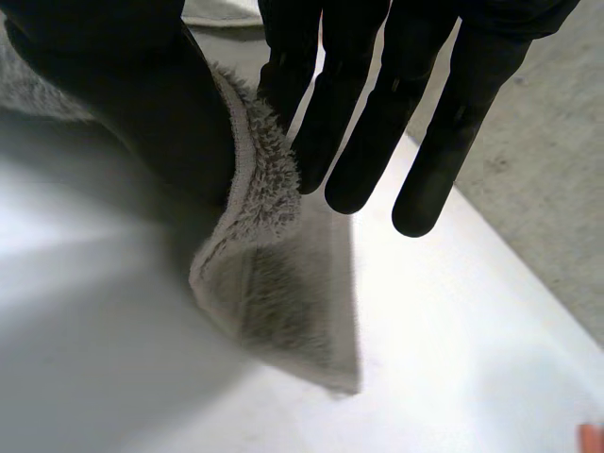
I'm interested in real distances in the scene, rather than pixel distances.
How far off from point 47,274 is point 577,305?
622 millimetres

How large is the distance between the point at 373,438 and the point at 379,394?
0.079 ft

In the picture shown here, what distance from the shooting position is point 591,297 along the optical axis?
0.502 m

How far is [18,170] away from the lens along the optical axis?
0.144 meters

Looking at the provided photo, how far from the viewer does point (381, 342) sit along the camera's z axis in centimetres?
21.3

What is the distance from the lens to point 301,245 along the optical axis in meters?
0.217

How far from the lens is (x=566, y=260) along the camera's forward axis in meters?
0.519

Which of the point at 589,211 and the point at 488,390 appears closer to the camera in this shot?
the point at 488,390

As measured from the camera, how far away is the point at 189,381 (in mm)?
135

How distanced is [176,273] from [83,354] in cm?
4.6

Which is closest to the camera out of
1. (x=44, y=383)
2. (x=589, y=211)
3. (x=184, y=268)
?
(x=44, y=383)

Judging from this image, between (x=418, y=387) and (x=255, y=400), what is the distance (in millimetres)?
108

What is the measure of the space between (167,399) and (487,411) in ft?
0.679

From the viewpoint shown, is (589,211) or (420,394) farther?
(589,211)

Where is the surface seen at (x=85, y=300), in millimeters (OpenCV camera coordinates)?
(-76, 27, 131)

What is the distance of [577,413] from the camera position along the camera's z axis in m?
0.317

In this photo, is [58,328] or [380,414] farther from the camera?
[380,414]

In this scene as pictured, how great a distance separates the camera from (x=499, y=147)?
0.557 m

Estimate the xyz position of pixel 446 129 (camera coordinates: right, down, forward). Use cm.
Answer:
(4.8, -3.0, 12.0)

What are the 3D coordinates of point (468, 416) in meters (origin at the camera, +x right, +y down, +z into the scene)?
(0.101, 0.115, 0.220)

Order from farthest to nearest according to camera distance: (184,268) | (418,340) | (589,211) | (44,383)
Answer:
1. (589,211)
2. (418,340)
3. (184,268)
4. (44,383)

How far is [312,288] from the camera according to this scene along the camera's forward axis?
202 mm

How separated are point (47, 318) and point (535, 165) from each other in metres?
0.598
